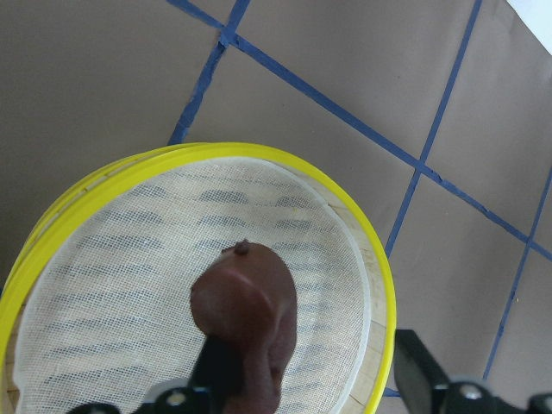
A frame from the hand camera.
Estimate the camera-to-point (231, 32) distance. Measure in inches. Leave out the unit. 12.3
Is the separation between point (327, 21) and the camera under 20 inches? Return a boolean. true
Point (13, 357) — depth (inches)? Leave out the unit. 7.0
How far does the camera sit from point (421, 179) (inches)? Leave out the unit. 16.8
